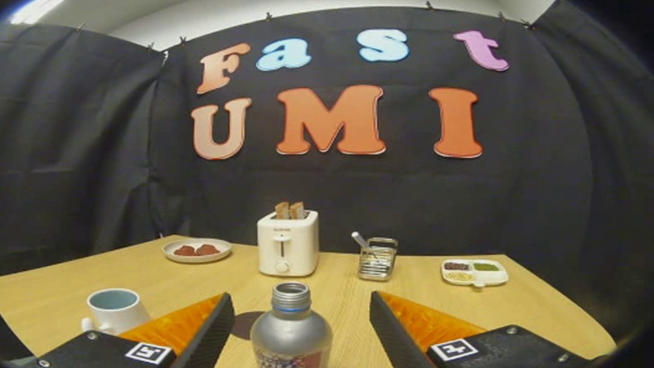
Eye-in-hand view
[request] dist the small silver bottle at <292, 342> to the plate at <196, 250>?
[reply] The distance from the small silver bottle at <292, 342> to the plate at <196, 250> is 62.6 cm.
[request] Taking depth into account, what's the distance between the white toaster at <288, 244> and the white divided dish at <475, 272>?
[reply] The distance of the white toaster at <288, 244> from the white divided dish at <475, 272> is about 44.9 cm.
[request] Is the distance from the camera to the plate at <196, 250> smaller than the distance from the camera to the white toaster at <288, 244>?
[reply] No
